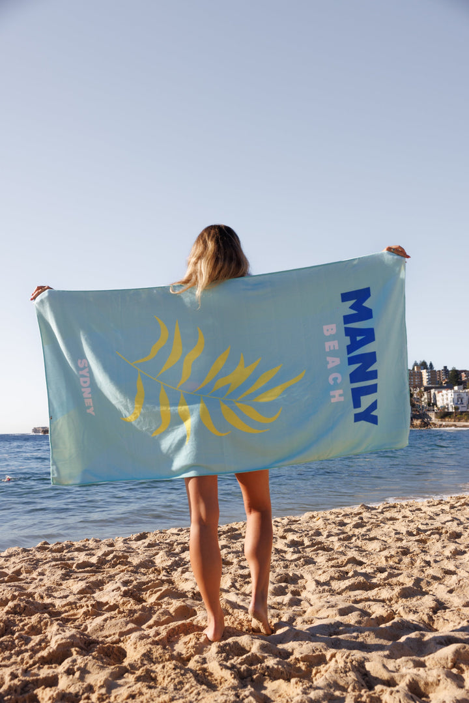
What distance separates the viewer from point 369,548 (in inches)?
157

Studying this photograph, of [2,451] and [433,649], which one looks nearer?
[433,649]

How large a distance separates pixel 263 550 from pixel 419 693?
0.80m

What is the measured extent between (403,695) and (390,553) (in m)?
2.17

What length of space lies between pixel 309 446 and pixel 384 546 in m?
1.99

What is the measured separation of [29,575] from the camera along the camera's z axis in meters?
3.58

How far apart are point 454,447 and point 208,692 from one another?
24.4m

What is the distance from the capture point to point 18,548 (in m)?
4.63

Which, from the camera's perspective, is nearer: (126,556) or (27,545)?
(126,556)

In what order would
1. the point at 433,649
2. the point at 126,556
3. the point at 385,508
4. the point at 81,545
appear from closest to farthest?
1. the point at 433,649
2. the point at 126,556
3. the point at 81,545
4. the point at 385,508

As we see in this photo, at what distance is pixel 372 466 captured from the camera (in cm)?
1419

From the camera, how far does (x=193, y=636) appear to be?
2.19m

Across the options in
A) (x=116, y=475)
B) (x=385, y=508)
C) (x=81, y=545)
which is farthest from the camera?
(x=385, y=508)

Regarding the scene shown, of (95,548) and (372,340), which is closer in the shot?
(372,340)

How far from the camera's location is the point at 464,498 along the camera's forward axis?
279 inches

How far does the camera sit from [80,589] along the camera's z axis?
3.08m

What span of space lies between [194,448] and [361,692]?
1142 millimetres

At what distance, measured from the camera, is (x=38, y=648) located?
7.03ft

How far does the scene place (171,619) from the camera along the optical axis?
2482 mm

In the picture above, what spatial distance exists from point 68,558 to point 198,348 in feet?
8.85

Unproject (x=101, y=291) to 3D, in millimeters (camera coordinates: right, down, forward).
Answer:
(-716, -324, 2643)

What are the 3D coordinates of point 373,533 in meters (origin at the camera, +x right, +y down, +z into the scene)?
(1.30, 1.70, 4.56)

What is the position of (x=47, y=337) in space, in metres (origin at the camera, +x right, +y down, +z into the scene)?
(-1.03, -0.08, 2.70)
